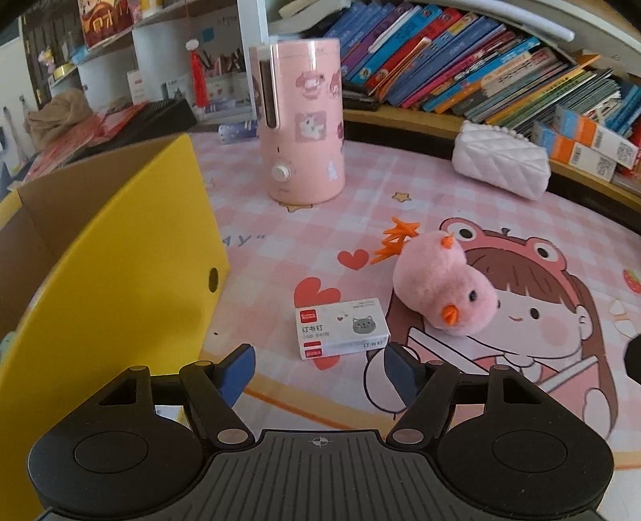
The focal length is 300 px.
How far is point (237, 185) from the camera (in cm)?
33.3
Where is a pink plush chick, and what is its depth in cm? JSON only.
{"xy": [443, 291], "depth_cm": 16.3}
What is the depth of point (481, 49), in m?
0.29
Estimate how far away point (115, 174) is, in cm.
16.4
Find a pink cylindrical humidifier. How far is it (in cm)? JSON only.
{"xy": [301, 120], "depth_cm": 22.9}
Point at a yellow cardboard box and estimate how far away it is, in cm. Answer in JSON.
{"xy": [108, 273], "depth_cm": 9.9}
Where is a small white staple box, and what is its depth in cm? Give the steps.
Position in the image: (341, 328)
Endpoints: (297, 335), (385, 322)
Apparent size = √((385 − 297)² + (335 − 322)²) = 89 px
Actual size ≈ 5.4 cm
Distance = focal length × actual size / apparent size = 300 × 5.4 / 89 = 18.2 cm
